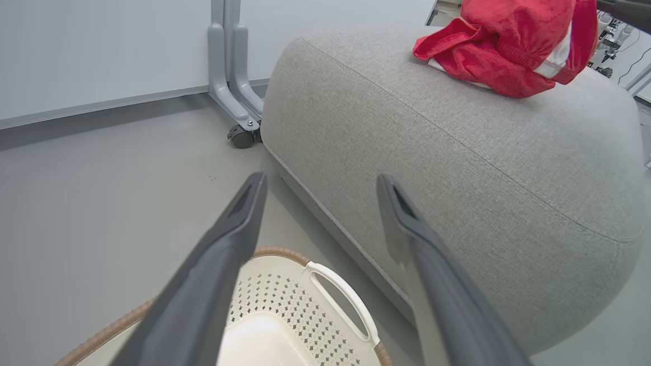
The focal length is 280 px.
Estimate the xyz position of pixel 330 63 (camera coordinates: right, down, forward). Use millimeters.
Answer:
(8, -176, 390)

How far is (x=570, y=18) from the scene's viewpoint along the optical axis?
0.280 metres

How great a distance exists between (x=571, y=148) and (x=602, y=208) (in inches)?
2.94

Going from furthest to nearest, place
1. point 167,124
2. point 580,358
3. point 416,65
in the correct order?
point 167,124
point 580,358
point 416,65

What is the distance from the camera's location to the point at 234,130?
656mm

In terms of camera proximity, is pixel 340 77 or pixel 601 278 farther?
pixel 340 77

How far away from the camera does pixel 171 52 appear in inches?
23.14

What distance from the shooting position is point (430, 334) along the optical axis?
0.065 metres

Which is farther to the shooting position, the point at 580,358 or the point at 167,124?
the point at 167,124

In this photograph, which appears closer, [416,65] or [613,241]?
[613,241]

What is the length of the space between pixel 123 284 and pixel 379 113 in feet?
1.494

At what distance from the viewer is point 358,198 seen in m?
0.390

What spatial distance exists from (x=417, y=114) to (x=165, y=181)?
0.503 meters

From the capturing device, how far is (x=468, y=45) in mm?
335

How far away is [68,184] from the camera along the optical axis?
488mm

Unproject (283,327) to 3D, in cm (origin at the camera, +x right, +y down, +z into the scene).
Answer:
(-6.3, 21.6, 42.1)

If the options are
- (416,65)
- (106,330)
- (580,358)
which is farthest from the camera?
(580,358)

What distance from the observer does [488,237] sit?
0.286 metres

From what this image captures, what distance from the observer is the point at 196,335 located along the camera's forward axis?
0.057 meters

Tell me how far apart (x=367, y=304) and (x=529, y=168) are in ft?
1.125

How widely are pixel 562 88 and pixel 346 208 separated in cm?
41.3

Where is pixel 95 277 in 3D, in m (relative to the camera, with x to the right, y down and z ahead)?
(-0.352, 0.146, 0.403)

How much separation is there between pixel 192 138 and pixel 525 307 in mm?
693
